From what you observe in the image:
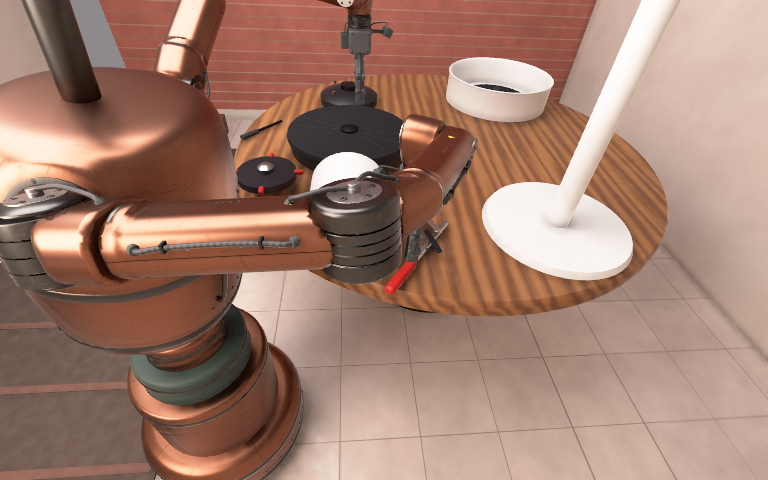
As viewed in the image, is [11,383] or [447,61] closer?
[11,383]

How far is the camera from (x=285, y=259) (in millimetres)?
403

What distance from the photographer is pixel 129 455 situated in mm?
1285

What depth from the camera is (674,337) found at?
69.75 inches

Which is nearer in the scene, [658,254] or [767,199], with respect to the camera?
[767,199]

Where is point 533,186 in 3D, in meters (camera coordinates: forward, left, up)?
(1.309, -0.530, 0.190)

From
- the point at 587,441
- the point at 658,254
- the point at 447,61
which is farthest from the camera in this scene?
the point at 447,61

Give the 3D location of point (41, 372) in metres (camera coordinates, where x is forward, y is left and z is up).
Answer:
(1.487, 1.380, -0.534)

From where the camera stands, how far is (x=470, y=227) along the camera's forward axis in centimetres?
116.1

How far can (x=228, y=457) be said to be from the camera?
3.701 ft

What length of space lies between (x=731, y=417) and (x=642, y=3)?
1.661 meters

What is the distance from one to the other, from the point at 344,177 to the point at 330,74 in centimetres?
245.9

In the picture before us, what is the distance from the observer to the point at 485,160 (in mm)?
1474

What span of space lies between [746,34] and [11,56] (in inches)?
165.06

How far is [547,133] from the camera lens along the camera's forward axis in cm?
168.1

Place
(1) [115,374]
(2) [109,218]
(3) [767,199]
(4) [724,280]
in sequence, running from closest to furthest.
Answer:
(2) [109,218], (1) [115,374], (3) [767,199], (4) [724,280]

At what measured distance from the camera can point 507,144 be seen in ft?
5.195

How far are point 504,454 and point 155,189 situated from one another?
141.9 centimetres

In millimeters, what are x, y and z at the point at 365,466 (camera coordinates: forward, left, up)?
(1305, 65, -801)

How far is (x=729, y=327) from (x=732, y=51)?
4.497 ft

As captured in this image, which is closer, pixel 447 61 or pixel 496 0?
pixel 496 0

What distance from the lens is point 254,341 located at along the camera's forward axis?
112.4 centimetres

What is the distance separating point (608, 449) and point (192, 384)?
1.464 m
